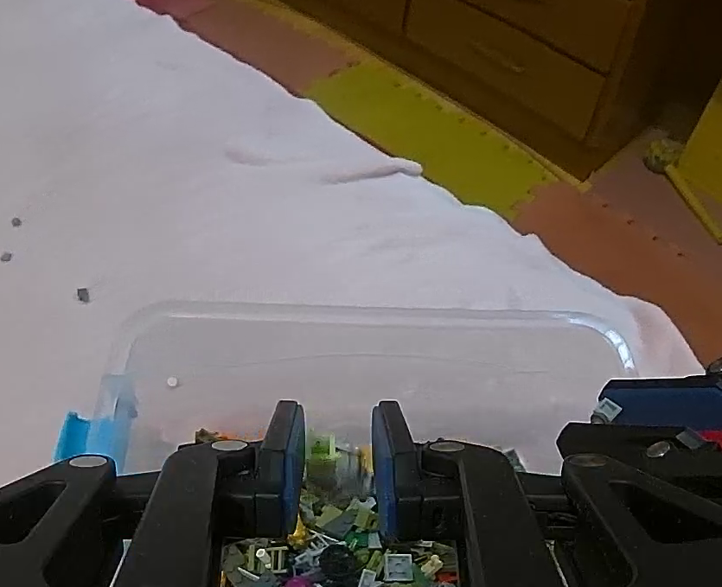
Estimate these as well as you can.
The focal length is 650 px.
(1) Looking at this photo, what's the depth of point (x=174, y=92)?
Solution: About 66.7 centimeters.
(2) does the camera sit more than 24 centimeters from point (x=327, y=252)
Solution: Yes.
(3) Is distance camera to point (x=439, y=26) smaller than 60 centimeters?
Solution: No.
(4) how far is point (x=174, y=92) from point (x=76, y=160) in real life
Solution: About 14.4 centimeters.
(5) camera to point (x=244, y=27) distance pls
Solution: About 164.8 centimeters.
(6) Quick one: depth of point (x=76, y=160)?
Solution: About 58.4 centimeters.
